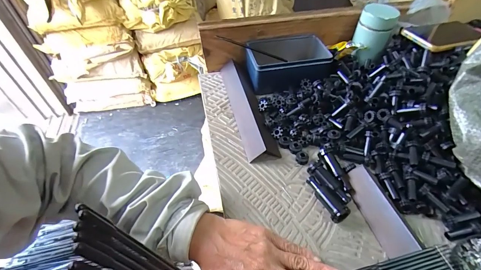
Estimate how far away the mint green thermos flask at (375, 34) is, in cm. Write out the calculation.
Edge pixels: (384, 4), (362, 64)
Actual size: about 12.3 cm
Size in pixels = sqrt((384 - 362)^2 + (64 - 4)^2) = 64 px
Focal length: about 260 px
Distance = focal length * actual size / size in pixels = 260 * 12.3 / 64 = 50.0 cm
